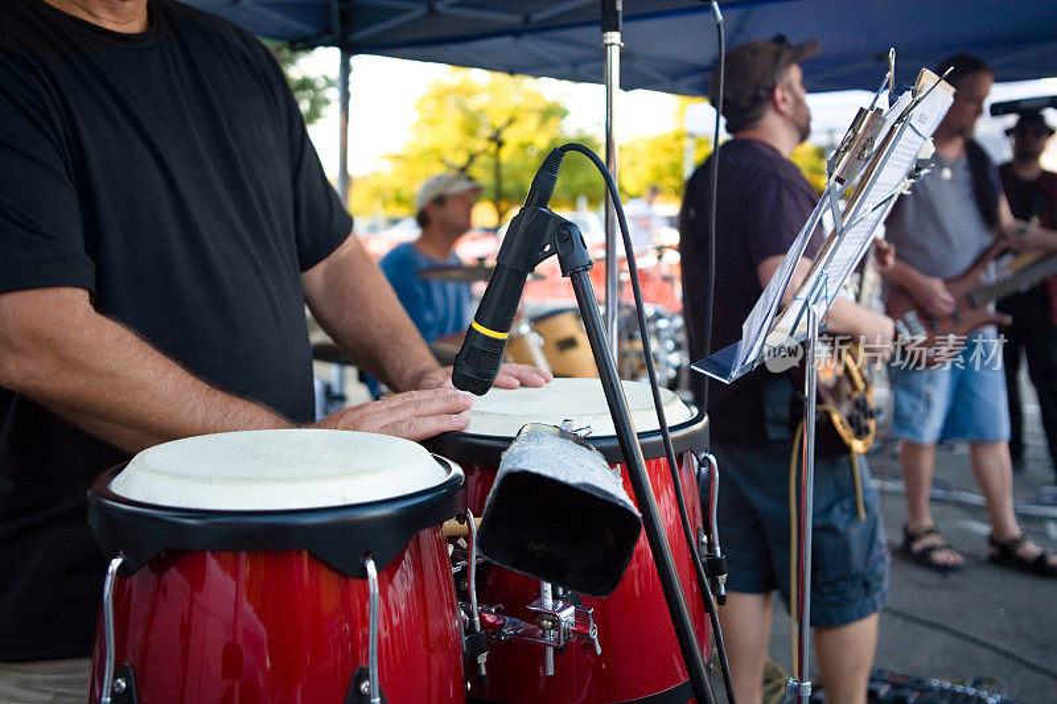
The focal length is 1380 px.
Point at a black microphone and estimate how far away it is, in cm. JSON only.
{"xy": [508, 284], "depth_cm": 125.1}
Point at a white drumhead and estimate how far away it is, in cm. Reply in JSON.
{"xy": [279, 472], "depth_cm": 120.2}
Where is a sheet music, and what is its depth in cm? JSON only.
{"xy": [855, 234], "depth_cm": 139.7}
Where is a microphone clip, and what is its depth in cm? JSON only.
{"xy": [543, 242], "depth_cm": 123.5}
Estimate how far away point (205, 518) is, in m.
1.142
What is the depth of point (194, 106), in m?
1.687
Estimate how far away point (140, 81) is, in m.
1.622
